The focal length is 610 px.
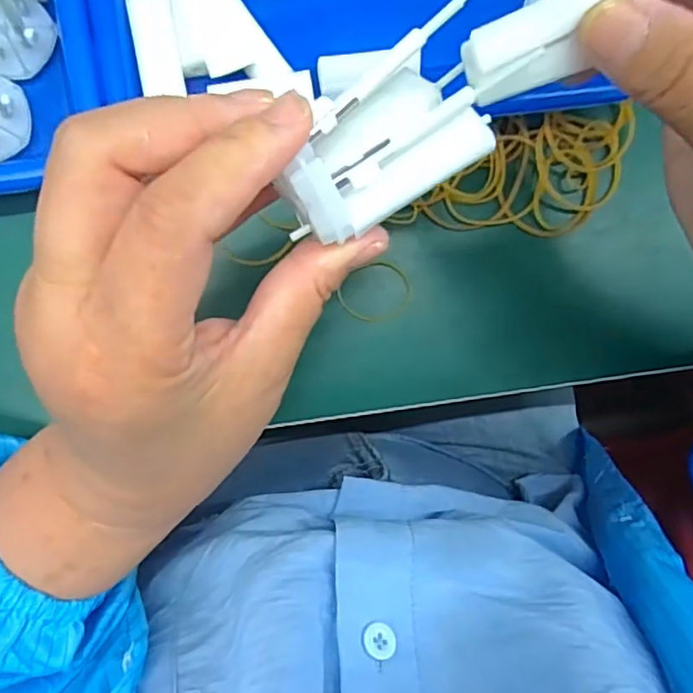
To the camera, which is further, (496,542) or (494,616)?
(496,542)

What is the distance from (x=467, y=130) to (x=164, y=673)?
0.200 metres

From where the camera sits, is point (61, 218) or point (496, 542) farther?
point (496, 542)

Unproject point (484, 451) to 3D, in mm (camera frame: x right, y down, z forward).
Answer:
(98, 74, 434)

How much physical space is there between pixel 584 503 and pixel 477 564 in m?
0.153

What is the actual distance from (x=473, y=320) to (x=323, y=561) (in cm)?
21.1

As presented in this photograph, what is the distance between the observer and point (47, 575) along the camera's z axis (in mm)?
201

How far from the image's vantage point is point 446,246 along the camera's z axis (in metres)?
0.395

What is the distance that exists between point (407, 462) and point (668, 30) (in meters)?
0.266

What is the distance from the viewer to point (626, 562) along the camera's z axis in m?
0.281

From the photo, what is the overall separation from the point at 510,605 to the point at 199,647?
115 mm

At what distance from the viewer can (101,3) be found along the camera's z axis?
0.254m

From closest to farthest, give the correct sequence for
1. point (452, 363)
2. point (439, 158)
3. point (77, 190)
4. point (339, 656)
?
point (77, 190), point (439, 158), point (339, 656), point (452, 363)

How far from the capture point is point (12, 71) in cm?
26.6

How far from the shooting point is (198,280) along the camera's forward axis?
14.1cm

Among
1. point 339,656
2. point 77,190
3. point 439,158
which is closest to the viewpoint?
point 77,190

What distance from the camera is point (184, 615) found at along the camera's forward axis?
0.241m

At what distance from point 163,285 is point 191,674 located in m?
0.145

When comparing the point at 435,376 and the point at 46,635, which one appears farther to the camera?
the point at 435,376

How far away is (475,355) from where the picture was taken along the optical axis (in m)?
0.391

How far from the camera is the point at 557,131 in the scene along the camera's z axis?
0.974 feet

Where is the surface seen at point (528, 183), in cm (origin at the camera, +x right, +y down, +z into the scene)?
(8.7, -7.8, 29.7)

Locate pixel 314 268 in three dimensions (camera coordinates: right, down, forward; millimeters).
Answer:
(-9, -22, 174)
